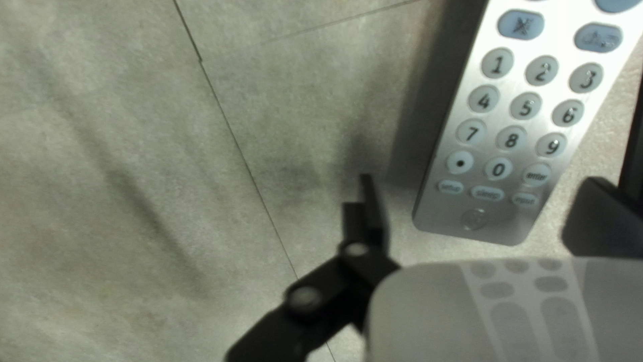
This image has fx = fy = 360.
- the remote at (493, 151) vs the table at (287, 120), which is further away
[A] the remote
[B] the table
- B
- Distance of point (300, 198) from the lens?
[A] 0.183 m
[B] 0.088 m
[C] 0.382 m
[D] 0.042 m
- A
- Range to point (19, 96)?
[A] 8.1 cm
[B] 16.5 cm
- B
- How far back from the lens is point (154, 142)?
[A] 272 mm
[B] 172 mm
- B
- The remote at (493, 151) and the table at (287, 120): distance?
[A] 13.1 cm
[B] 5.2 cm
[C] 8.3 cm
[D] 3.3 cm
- C
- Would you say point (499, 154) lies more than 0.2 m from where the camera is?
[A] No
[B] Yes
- A
